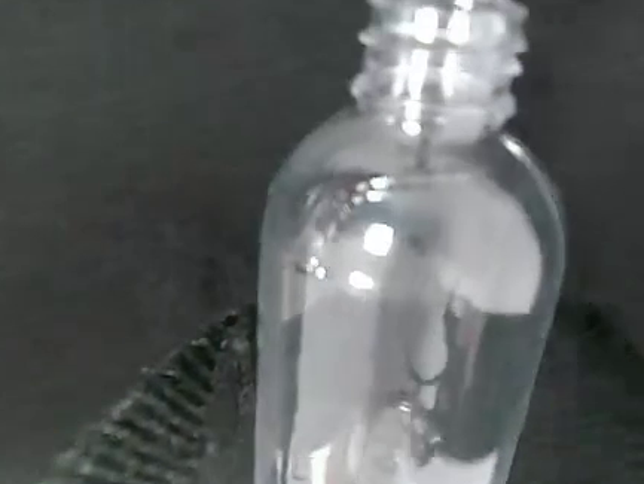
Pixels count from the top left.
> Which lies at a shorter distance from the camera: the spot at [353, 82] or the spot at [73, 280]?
the spot at [353, 82]
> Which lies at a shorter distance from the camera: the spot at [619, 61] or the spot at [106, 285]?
the spot at [619, 61]
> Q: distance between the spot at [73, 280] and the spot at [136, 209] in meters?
0.020 metres
